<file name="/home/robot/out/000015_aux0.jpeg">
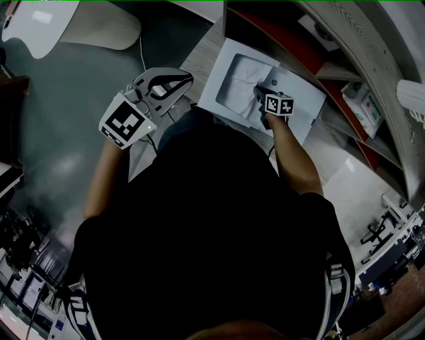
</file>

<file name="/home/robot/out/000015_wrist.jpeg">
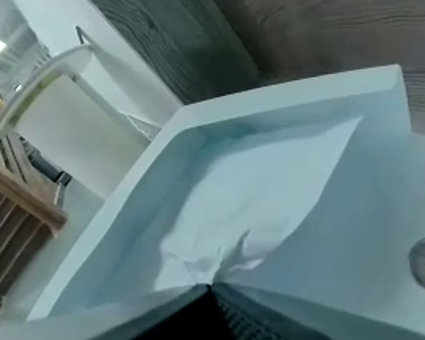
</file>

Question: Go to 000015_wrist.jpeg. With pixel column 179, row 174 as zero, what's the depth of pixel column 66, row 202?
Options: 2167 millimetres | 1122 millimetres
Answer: 2167 millimetres

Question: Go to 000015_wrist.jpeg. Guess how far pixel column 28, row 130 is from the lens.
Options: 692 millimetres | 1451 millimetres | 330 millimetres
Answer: 692 millimetres

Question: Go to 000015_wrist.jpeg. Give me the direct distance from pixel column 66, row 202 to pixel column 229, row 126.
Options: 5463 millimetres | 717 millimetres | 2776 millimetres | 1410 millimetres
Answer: 2776 millimetres

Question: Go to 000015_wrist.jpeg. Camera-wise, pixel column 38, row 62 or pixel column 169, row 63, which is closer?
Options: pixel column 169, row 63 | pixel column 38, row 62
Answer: pixel column 169, row 63

